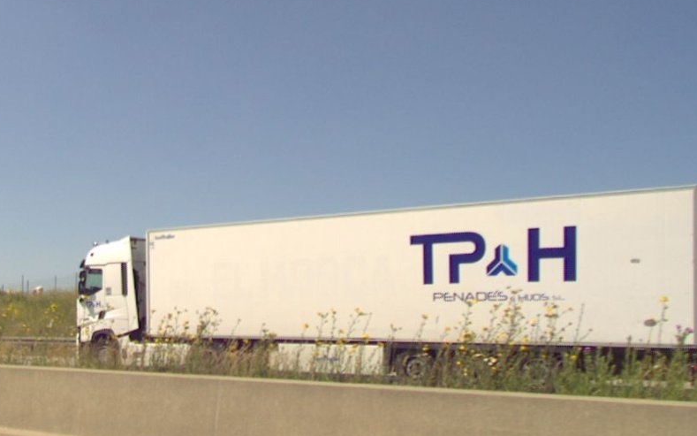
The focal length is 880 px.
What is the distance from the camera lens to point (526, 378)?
633cm

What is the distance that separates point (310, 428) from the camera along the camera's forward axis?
21.4 ft

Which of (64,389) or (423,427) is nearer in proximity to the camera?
(423,427)

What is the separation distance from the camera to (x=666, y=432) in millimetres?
5436

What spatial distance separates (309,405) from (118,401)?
6.32 feet

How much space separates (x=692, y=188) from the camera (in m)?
18.3

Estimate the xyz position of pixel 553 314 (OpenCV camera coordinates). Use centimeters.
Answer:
(139, 67, 664)

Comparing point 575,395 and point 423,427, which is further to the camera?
point 575,395

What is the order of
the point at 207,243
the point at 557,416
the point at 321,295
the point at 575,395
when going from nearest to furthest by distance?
the point at 557,416
the point at 575,395
the point at 321,295
the point at 207,243

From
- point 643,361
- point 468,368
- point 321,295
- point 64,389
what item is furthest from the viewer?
point 321,295

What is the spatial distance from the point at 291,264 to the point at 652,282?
25.9 ft

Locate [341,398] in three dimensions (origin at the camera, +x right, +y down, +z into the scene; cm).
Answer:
(-5, 127, 646)

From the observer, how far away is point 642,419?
551 cm

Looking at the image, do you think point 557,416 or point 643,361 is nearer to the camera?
point 557,416

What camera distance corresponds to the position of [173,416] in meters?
7.09

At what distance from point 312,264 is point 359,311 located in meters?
14.6

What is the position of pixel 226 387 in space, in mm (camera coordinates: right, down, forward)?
(-952, 1304, 6905)

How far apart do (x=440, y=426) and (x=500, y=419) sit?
427 millimetres

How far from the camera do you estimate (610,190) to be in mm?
18624

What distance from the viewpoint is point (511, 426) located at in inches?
230

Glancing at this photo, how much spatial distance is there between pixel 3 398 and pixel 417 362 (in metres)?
4.02

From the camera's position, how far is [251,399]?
6.79 m

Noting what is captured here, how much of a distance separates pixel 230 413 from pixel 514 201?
44.7 ft
